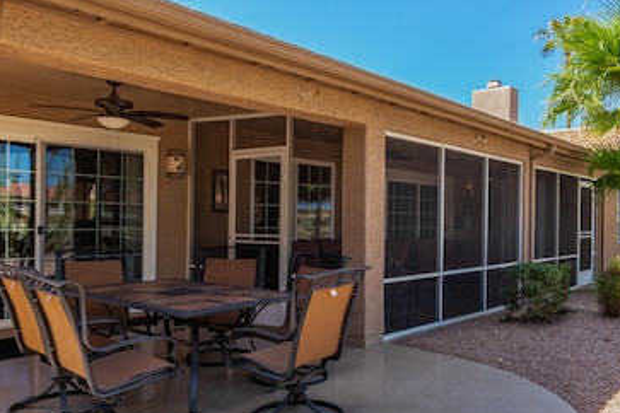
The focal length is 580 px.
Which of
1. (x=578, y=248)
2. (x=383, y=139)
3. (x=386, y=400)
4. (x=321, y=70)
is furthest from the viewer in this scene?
(x=578, y=248)

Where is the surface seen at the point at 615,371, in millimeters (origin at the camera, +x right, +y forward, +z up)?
(3191, 5636, -1726)

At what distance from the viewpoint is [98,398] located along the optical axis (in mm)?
3920

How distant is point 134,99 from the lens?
8312mm

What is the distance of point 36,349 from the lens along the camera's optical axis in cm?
458

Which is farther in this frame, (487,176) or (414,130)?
(487,176)

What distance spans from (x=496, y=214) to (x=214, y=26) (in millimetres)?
5918

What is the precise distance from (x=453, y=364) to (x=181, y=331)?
11.7ft

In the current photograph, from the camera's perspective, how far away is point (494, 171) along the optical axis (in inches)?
357

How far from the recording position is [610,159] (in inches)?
426

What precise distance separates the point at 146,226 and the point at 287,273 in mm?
2335

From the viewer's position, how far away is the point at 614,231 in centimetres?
1432

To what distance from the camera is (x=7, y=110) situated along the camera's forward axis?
7.68 m

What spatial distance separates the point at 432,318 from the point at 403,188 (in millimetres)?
1944

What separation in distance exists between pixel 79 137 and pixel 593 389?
707 cm

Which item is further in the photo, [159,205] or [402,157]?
[159,205]

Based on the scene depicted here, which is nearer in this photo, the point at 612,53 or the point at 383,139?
the point at 383,139

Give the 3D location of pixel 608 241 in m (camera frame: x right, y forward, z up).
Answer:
(7.64, 13.92, -0.89)

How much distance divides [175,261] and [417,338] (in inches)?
155

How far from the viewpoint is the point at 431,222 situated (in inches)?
305

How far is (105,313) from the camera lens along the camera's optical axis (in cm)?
618

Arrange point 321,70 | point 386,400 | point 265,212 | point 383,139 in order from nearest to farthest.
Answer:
point 386,400, point 321,70, point 383,139, point 265,212

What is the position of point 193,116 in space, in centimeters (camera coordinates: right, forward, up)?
(-169, 910, 133)
